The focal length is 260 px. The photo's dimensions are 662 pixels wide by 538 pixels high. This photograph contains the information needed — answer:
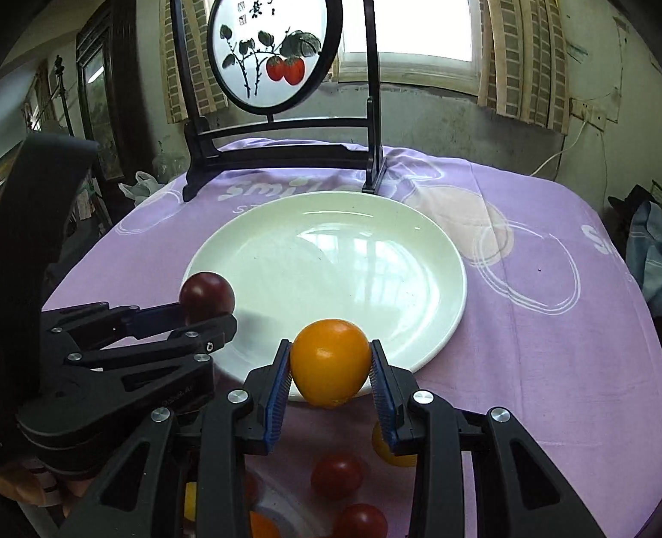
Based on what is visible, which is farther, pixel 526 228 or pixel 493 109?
pixel 493 109

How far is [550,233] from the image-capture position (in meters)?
0.266

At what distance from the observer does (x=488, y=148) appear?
0.787m

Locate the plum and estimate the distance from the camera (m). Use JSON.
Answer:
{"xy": [206, 294], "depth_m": 0.152}

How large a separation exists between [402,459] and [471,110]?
3.337 ft

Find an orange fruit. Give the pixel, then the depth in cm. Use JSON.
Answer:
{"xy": [330, 362], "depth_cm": 9.8}

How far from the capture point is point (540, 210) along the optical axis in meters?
0.304

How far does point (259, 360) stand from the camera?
0.604ft

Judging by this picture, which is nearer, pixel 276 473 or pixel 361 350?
pixel 361 350

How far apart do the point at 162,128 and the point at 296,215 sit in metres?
1.420

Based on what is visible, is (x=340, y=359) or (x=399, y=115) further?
(x=399, y=115)

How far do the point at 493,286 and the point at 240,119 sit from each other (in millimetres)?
1190

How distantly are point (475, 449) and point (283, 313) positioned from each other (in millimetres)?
186

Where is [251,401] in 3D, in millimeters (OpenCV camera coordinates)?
(-26, 42, 75)

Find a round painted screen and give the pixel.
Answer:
(278, 49)

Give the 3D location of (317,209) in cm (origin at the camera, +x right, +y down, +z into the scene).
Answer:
(-1.6, -7.3, 31.8)

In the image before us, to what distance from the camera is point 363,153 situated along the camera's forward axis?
0.373m

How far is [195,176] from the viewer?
0.447m

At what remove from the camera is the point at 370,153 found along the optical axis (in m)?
0.347

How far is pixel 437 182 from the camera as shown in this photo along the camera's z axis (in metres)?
0.373
